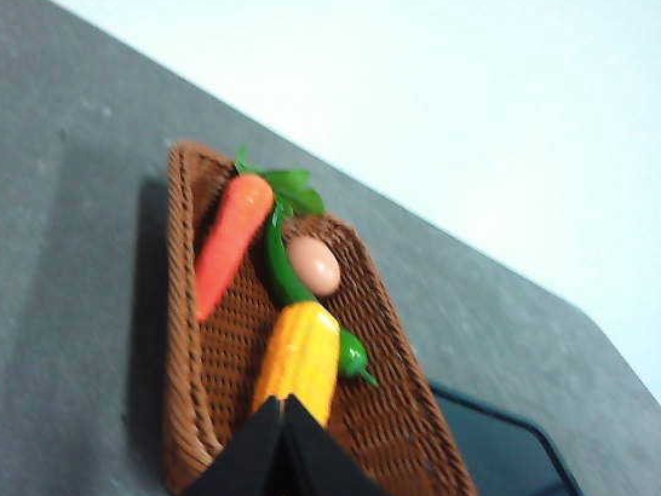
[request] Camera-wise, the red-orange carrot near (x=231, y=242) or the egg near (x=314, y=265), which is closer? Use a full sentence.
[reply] The nearer to the camera, of the red-orange carrot near (x=231, y=242) and the egg near (x=314, y=265), is the red-orange carrot.
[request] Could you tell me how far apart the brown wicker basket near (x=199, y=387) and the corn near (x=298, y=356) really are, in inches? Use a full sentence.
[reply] The actual distance between the brown wicker basket near (x=199, y=387) and the corn near (x=298, y=356) is close to 3.7 inches.
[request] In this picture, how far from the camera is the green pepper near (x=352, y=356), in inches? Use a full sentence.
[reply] The green pepper near (x=352, y=356) sits 15.4 inches from the camera.
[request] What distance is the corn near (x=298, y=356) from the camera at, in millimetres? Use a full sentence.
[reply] The camera is separated from the corn near (x=298, y=356) by 329 millimetres.
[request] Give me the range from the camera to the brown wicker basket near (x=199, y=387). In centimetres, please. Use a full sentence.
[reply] In camera coordinates, the brown wicker basket near (x=199, y=387) has a depth of 24.9 centimetres.
